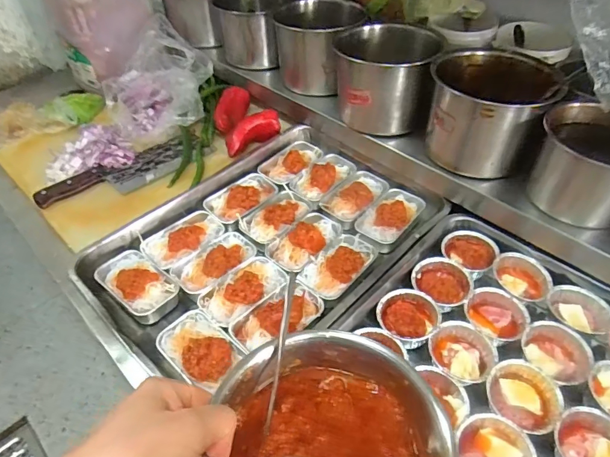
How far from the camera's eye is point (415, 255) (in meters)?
0.60

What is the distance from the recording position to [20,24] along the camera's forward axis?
1.00 metres

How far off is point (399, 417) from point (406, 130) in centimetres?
50.7

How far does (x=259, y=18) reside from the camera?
2.737 feet

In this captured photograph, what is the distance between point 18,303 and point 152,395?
1584 millimetres

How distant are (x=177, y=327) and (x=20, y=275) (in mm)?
1438

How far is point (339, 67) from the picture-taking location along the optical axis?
2.363 ft

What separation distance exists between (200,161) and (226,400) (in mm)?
573

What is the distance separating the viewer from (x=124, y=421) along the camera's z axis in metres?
0.23

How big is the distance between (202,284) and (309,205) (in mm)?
216

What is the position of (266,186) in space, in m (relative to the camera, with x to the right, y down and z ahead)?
(-0.066, -0.073, 0.743)

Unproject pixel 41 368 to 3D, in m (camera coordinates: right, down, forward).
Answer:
(-0.851, 0.453, 1.397)

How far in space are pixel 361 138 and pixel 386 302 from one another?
0.35m

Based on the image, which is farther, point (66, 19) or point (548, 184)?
point (66, 19)

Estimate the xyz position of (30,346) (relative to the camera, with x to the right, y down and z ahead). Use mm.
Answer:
(-879, 379, 1383)

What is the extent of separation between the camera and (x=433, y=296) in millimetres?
568

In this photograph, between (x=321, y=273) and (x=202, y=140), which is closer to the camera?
(x=321, y=273)

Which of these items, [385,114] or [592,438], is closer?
[592,438]

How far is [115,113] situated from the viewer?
2.772 ft

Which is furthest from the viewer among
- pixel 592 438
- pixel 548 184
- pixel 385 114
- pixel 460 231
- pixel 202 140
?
pixel 202 140

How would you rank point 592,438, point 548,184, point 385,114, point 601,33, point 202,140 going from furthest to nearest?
point 202,140, point 385,114, point 548,184, point 592,438, point 601,33

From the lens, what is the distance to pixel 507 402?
1.570 feet

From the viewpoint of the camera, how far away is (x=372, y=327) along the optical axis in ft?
1.73
